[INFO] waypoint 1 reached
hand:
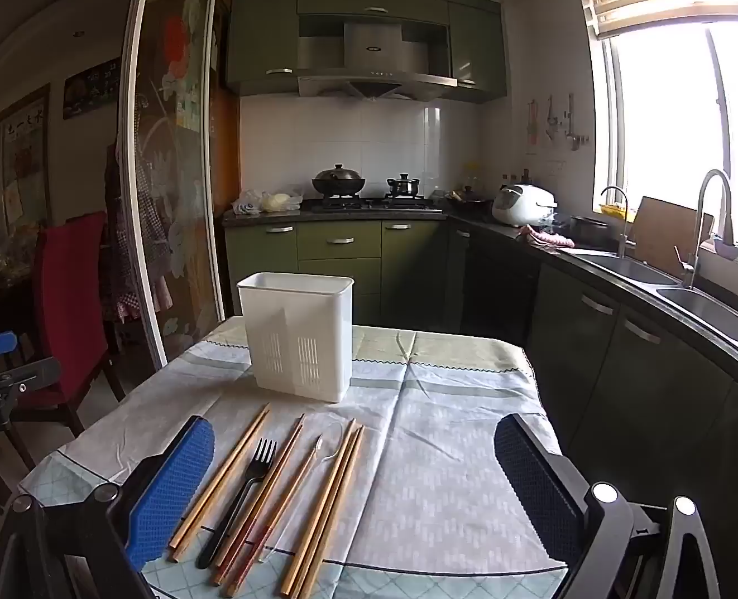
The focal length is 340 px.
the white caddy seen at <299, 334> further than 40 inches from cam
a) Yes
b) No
b) No
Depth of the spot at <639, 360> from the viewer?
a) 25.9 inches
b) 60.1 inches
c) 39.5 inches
a) 25.9 inches
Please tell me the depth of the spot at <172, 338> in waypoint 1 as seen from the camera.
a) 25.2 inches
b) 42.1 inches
b) 42.1 inches
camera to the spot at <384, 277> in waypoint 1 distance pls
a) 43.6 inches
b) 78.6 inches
b) 78.6 inches
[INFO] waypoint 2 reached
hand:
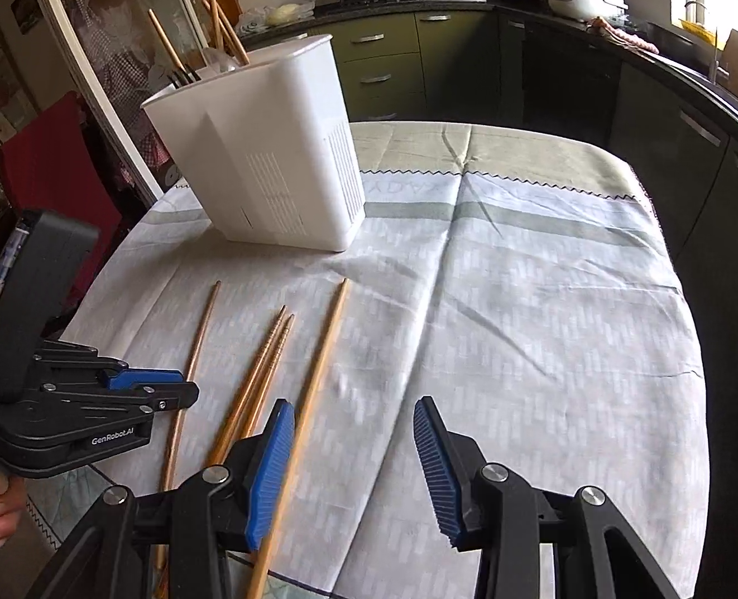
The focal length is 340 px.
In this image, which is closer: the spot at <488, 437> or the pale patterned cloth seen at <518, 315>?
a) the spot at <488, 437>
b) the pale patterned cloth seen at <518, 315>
a) the spot at <488, 437>
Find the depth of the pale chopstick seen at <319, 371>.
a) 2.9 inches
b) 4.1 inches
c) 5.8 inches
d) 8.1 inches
d) 8.1 inches
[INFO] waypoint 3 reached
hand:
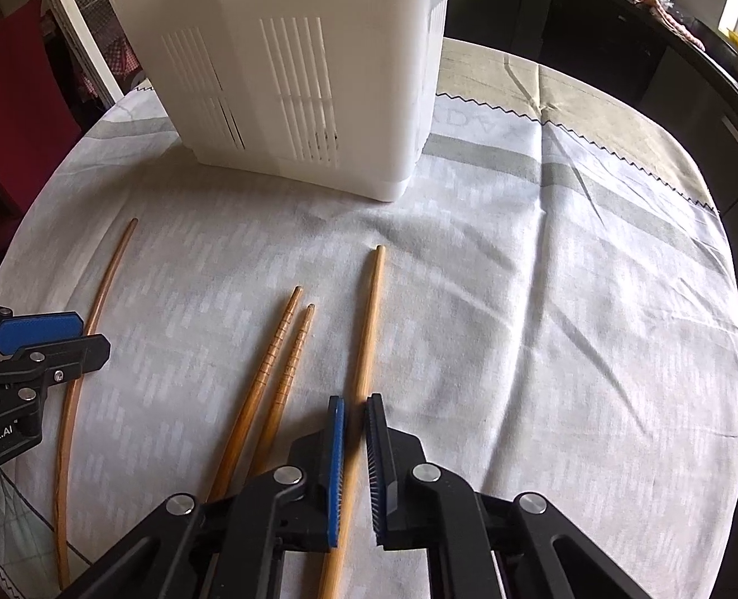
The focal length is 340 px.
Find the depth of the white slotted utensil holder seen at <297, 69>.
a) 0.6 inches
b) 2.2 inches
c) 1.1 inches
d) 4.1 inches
d) 4.1 inches
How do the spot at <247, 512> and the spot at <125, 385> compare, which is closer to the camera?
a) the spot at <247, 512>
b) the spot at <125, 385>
a) the spot at <247, 512>
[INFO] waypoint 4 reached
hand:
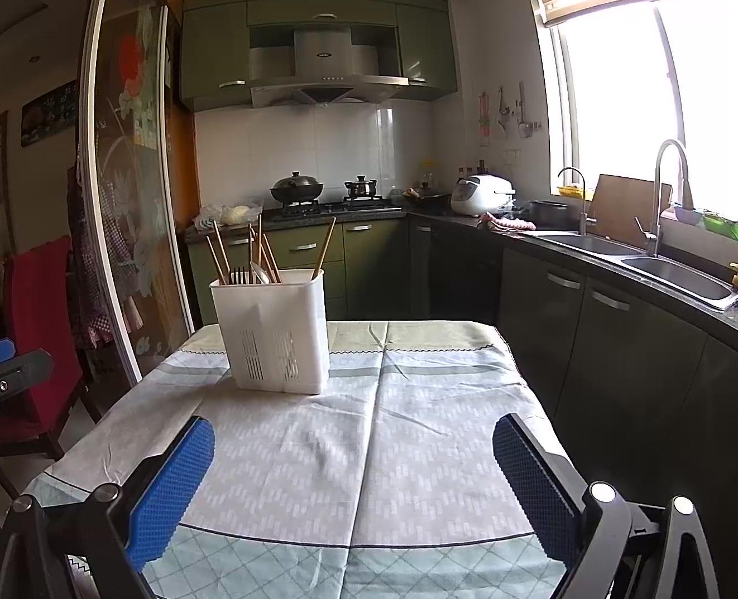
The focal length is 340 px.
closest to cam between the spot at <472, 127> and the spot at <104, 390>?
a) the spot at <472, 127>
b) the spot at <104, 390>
b) the spot at <104, 390>
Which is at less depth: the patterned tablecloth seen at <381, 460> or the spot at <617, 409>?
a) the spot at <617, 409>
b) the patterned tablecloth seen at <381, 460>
b) the patterned tablecloth seen at <381, 460>
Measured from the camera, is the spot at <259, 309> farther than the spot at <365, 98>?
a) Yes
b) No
b) No
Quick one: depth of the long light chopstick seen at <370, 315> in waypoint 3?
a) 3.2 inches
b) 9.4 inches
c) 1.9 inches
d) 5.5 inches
d) 5.5 inches
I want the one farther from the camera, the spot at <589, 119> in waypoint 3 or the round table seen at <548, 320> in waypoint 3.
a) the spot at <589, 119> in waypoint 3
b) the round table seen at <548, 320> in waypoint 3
a) the spot at <589, 119> in waypoint 3
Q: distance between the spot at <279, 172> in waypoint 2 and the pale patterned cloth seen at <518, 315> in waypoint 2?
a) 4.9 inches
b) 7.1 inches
b) 7.1 inches
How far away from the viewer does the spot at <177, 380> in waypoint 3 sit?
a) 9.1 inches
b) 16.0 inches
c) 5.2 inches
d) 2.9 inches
c) 5.2 inches
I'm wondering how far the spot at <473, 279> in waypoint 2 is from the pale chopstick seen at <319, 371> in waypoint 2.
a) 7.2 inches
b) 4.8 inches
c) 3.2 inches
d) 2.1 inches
b) 4.8 inches
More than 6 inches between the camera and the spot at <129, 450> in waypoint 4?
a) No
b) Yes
b) Yes
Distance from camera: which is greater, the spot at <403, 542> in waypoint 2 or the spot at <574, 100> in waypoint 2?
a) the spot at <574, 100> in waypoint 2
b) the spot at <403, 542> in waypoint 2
a) the spot at <574, 100> in waypoint 2
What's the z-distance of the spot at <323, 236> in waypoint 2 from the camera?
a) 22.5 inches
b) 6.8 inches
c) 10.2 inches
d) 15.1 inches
c) 10.2 inches
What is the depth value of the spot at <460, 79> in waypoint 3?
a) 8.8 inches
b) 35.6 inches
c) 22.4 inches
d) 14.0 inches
a) 8.8 inches
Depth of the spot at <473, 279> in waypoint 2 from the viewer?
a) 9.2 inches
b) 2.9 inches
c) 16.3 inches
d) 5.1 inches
a) 9.2 inches
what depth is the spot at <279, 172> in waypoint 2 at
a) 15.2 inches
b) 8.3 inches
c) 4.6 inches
b) 8.3 inches
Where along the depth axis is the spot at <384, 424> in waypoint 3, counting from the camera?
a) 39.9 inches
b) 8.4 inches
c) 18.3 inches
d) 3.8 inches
d) 3.8 inches
